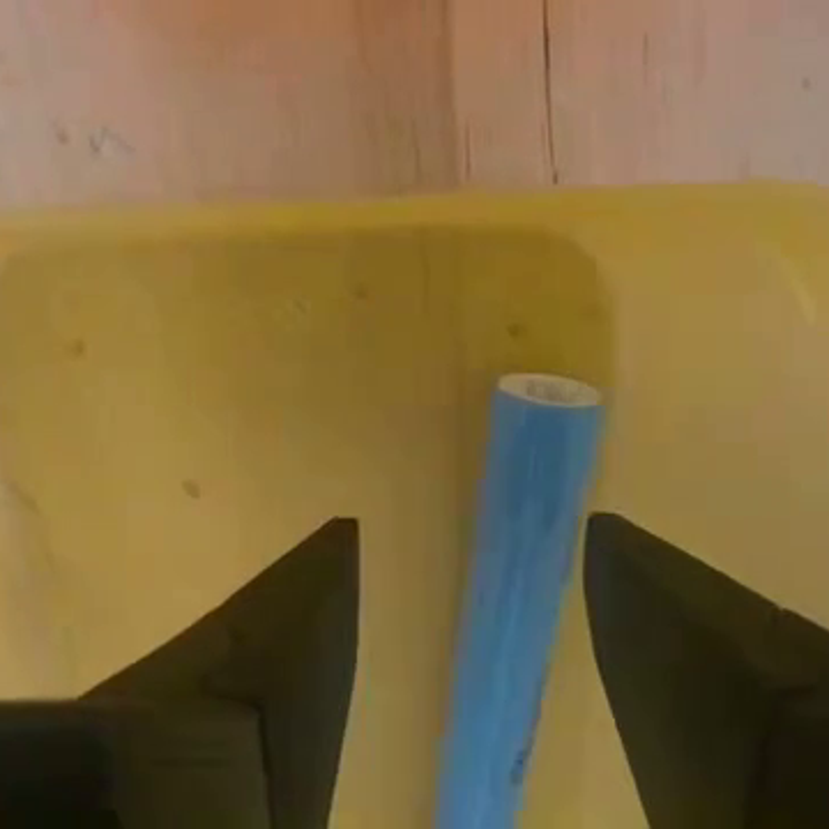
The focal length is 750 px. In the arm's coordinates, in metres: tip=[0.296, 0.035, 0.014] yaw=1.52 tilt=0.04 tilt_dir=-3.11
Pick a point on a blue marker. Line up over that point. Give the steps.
Blue marker: pixel (516, 553)
Going straight down, the gripper lands at: (468, 488)
Gap right in the picture ≈ 0.007 m
Gap up in the picture ≈ -0.009 m
Picture right, in the arm's axes = (cos(yaw), sin(yaw)) = (cos(1.52), sin(1.52)) = (0.051, 0.999)
Picture up, in the arm's axes = (-sin(yaw), cos(yaw)) = (-0.999, 0.051)
Move = gap right × picture right + gap up × picture up = 0.007 × (0.051, 0.999) + (-0.009) × (-0.999, 0.051) = (0.009, 0.007) m
Target = tip + move = (0.296, 0.035) + (0.009, 0.007) = (0.305, 0.042) m
Distance to move = √(0.009² + 0.007²) = 0.011 m
Lined up already (within 0.02 m)? 0.011 < 0.02, so yes
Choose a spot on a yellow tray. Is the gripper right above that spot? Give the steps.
Yellow tray: pixel (137, 438)
Going straight down, the gripper lands at: (468, 488)
Gap right in the picture ≈ -0.059 m
Gap up in the picture ≈ 0.007 m
Picture right, in the arm's axes = (cos(yaw), sin(yaw)) = (cos(1.52), sin(1.52)) = (0.051, 0.999)
Picture up, in the arm's axes = (-sin(yaw), cos(yaw)) = (-0.999, 0.051)
Move = gap right × picture right + gap up × picture up = -0.059 × (0.051, 0.999) + 0.007 × (-0.999, 0.051) = (-0.010, -0.059) m
Target = tip + move = (0.296, 0.035) + (-0.010, -0.059) = (0.286, -0.024) m
Distance to move = √((-0.010)² + (-0.059)²) = 0.060 m
Lined up (within 0.02 m)? 0.060 ≥ 0.02, so no
